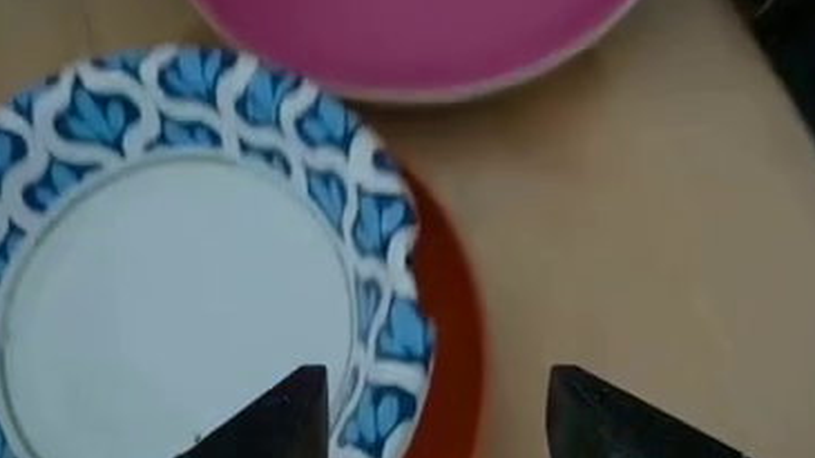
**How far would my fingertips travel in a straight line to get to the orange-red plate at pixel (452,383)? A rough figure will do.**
about 5 in

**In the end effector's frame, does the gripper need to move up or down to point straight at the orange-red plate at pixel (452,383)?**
down

